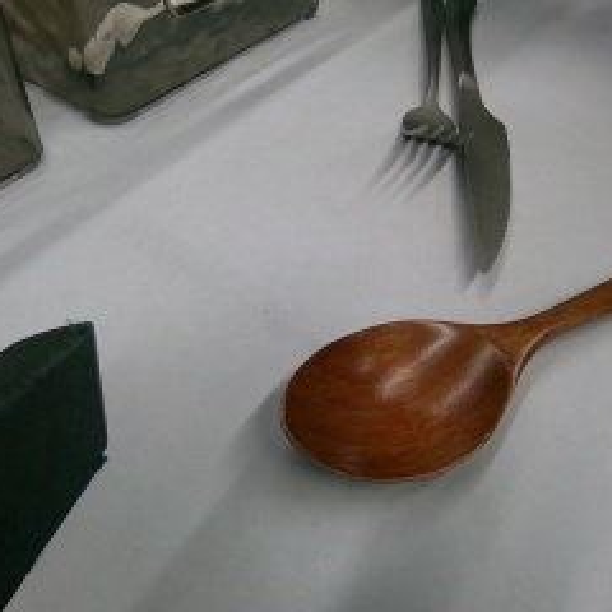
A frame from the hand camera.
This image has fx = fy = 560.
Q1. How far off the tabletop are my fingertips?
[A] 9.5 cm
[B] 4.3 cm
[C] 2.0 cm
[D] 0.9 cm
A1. B

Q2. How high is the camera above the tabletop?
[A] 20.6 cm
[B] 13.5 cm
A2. B

